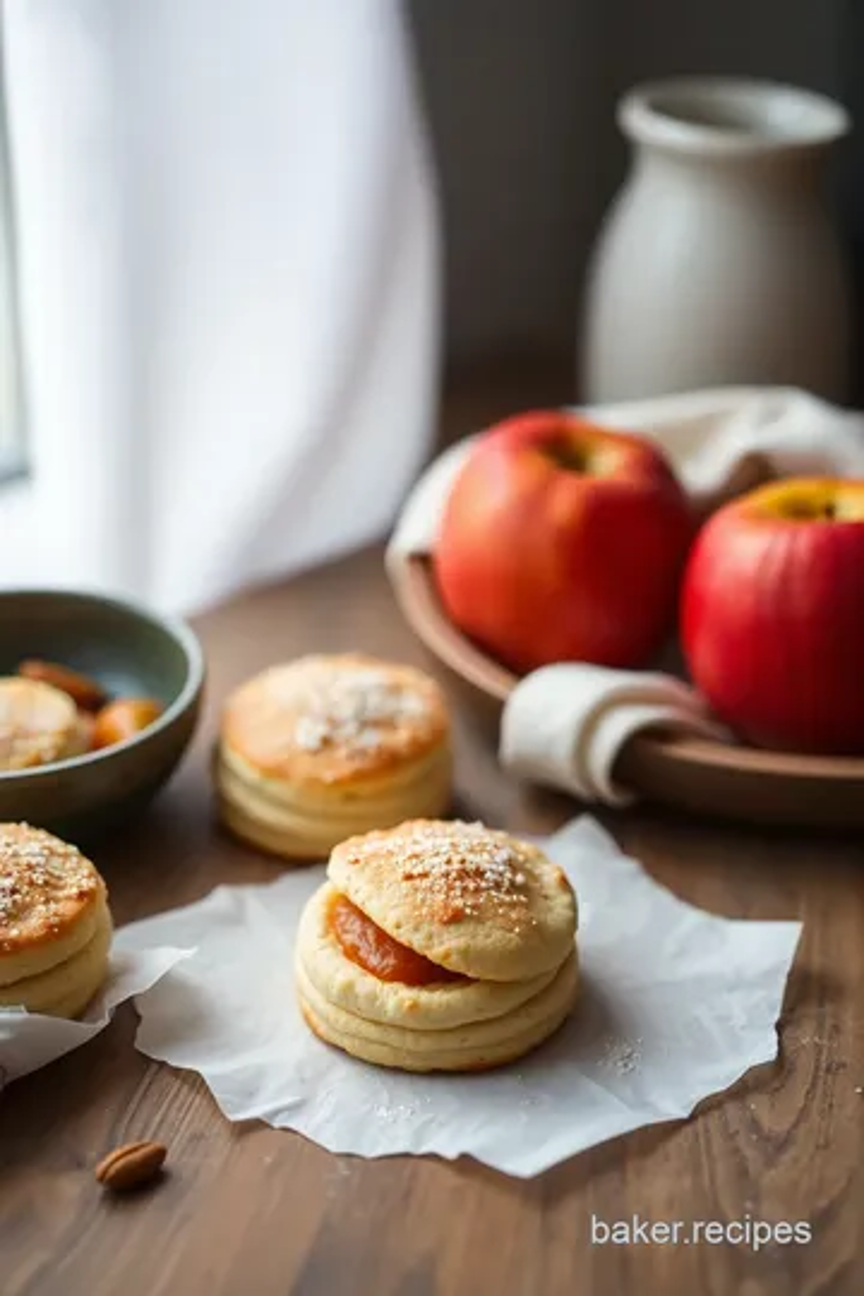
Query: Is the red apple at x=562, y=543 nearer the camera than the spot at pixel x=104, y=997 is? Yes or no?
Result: no
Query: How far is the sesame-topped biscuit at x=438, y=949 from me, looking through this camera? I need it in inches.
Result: 26.5 inches
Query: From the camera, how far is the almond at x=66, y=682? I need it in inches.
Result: 31.1 inches
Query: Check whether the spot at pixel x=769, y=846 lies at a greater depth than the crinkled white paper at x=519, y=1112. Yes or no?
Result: yes
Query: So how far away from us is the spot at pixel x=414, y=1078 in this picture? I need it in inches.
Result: 26.8 inches
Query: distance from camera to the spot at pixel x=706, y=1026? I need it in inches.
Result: 27.5 inches
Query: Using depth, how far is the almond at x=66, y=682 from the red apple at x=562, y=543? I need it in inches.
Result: 5.8 inches
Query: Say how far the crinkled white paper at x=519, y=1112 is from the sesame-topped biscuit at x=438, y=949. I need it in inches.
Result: 1.7 inches
